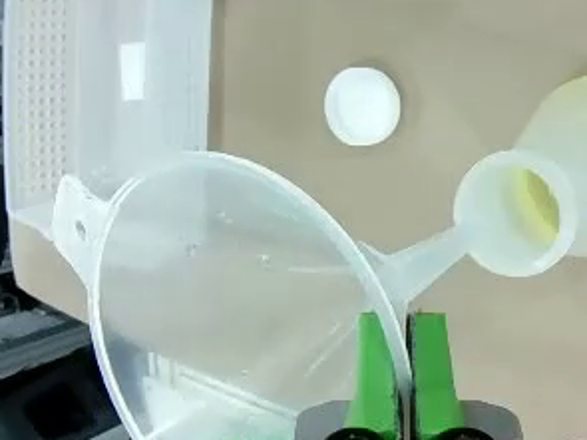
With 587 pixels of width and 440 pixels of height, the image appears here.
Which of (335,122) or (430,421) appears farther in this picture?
(335,122)

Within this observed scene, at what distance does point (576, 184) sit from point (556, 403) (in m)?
0.24

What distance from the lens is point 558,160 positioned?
25.3 cm

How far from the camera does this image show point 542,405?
44.2cm

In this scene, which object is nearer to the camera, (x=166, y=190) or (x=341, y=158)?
(x=166, y=190)

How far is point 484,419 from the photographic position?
111 millimetres

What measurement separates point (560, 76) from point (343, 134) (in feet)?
0.51

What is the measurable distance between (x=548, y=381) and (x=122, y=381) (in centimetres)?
33.5

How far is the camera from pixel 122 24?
614mm

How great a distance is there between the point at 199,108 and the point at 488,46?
0.24 meters

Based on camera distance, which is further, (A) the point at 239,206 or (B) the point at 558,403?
(B) the point at 558,403

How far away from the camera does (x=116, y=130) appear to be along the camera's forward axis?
656 millimetres

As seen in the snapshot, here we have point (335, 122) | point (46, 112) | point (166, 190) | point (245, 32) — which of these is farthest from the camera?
point (46, 112)

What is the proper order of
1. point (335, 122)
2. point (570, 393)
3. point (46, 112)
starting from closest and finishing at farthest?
point (570, 393), point (335, 122), point (46, 112)

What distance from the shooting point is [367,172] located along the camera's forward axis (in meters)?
0.49

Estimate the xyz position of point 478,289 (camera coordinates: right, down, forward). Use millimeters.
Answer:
(120, 47, 457)

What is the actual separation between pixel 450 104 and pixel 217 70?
0.20m

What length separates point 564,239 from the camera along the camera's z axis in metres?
0.25

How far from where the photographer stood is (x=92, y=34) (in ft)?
2.12

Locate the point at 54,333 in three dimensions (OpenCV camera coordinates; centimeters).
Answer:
(-69.7, 33.4, 200.6)

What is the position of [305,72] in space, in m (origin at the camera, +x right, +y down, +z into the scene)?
(0.008, -0.106, 0.510)

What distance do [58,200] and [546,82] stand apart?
467 mm

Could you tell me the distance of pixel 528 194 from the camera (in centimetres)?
27.0
